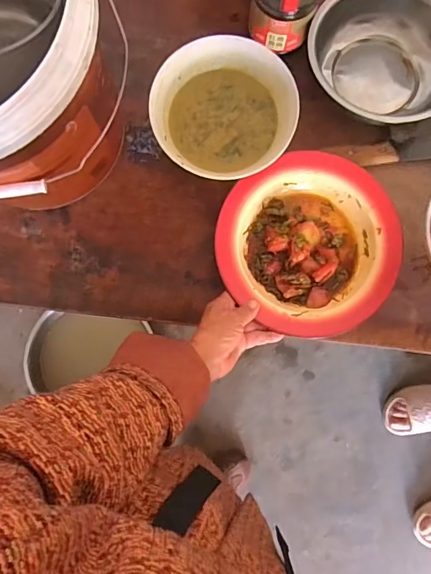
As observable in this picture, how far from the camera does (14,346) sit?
1.17m

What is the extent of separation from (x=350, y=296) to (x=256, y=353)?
2.088 ft

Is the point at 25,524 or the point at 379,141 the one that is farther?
the point at 379,141

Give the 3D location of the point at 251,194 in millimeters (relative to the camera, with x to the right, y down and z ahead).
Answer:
(46, -119, 559)

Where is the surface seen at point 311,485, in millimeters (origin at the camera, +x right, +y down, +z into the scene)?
(247, 509, 1163)

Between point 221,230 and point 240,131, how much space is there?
125 mm

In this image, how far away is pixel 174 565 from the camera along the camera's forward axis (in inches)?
9.13

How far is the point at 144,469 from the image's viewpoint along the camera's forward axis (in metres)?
0.39

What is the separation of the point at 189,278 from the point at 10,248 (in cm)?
24.2

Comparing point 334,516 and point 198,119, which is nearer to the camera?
point 198,119

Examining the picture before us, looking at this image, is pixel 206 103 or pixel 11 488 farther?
pixel 206 103

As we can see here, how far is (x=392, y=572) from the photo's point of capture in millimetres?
1140

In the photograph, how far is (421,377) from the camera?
1228mm

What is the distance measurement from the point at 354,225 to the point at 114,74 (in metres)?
0.39

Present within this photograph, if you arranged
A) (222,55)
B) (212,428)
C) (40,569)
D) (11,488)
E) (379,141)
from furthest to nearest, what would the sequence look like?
1. (212,428)
2. (379,141)
3. (222,55)
4. (11,488)
5. (40,569)

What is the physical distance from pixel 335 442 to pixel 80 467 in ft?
3.23

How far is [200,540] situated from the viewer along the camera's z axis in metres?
0.41

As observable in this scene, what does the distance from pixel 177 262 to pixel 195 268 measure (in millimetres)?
25

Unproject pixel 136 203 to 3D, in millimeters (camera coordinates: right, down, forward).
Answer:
(-106, -112, 586)

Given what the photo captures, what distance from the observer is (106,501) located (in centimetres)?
34.4

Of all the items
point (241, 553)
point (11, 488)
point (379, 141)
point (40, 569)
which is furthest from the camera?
point (379, 141)

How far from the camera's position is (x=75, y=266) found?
58.9 centimetres

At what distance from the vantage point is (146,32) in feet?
2.02
